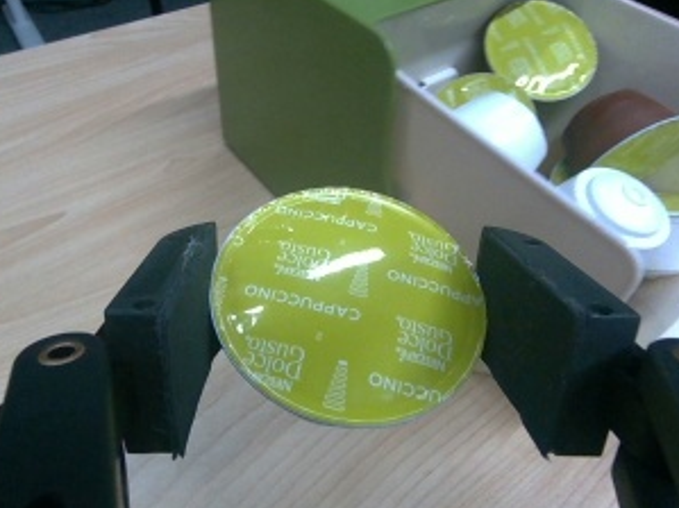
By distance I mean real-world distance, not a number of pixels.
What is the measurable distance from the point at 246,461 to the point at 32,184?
210 mm

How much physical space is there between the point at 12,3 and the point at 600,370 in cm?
191.5

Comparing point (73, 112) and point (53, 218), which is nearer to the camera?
point (53, 218)

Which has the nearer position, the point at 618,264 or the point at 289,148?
the point at 618,264

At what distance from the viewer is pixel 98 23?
1.59 m

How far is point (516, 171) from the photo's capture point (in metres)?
0.15

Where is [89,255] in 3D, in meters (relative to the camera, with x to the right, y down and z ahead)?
(-0.134, 0.001, 0.253)

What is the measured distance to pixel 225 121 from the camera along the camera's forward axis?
299mm

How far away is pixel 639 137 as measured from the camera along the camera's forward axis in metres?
0.21

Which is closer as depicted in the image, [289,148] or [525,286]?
[525,286]

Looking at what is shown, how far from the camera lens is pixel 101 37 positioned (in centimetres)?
39.2

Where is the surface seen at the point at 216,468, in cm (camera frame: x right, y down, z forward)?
(-4.9, 8.6, 19.5)

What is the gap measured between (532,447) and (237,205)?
193 millimetres

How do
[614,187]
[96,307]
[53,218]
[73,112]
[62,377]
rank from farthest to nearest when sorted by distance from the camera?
[73,112]
[53,218]
[96,307]
[614,187]
[62,377]

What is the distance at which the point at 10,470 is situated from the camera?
4.7 cm

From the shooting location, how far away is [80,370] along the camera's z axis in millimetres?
62

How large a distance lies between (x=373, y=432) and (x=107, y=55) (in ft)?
1.14

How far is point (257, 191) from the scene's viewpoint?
294mm

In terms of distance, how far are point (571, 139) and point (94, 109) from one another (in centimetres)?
29.9

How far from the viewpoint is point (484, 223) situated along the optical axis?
0.17 metres

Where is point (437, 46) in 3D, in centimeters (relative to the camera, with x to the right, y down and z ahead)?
(4.5, -9.8, 23.4)

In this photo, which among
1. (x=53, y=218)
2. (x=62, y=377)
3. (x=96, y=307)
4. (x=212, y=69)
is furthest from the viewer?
(x=212, y=69)

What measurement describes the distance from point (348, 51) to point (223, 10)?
0.10m
